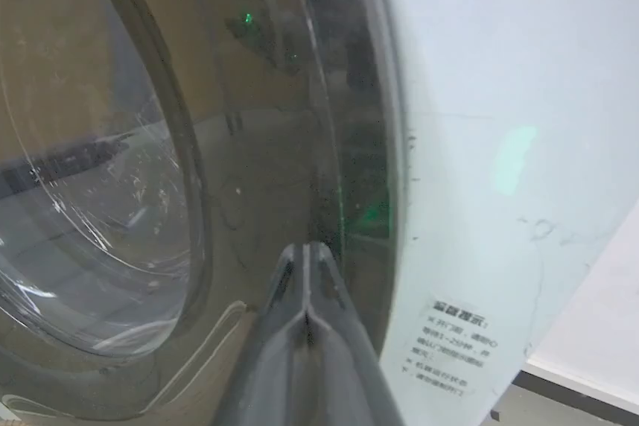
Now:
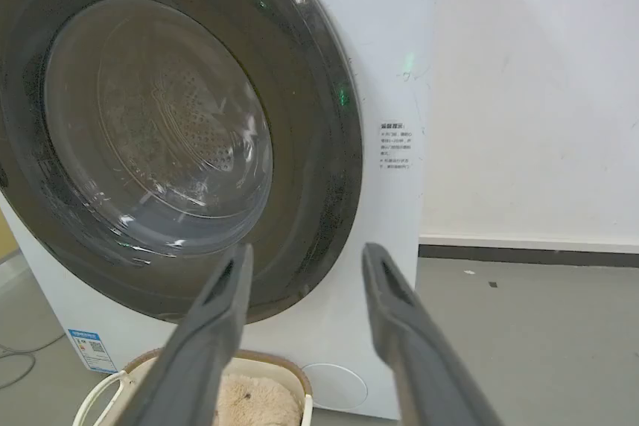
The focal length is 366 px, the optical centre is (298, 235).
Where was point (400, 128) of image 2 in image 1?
[475, 324]
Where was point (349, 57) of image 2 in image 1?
[415, 139]
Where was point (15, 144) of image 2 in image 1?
out of view
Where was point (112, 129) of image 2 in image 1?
out of view
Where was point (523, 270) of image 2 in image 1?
[533, 400]
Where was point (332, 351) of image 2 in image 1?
out of view
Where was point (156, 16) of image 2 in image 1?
out of view
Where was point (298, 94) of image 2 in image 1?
[263, 191]
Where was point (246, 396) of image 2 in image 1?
out of view
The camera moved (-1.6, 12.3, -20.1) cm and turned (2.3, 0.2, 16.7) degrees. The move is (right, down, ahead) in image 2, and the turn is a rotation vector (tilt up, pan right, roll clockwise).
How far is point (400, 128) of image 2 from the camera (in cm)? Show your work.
Match in image 1: (475, 324)
Lens distortion: small
Without the rotation = (475, 324) rotated by (-2.3, -0.2, -16.7) degrees = (495, 284)
Parallax in y = 284 - 128 = 156 px
Pixels from centre = 284 - 235 = 49 px
Depth = (focal length × move down - pixels from centre × move ahead) / parallax = (366 × 12.3 - 49 × (-20.1)) / 156 = (4501.8 - (-984.9)) / 156 = 5486.7 / 156 = 35.2 cm
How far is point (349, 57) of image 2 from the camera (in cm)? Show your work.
Match in image 1: (415, 139)
Lens distortion: small
Without the rotation = (415, 139) rotated by (-2.3, -0.2, -16.7) degrees = (382, 126)
Parallax in y = 126 - 57 = 69 px
Pixels from centre = 126 - 235 = -109 px
Depth = (focal length × move down - pixels from centre × move ahead) / parallax = (366 × 12.3 - (-109) × (-20.1)) / 69 = (4501.8 - 2190.9) / 69 = 2310.9 / 69 = 33.5 cm
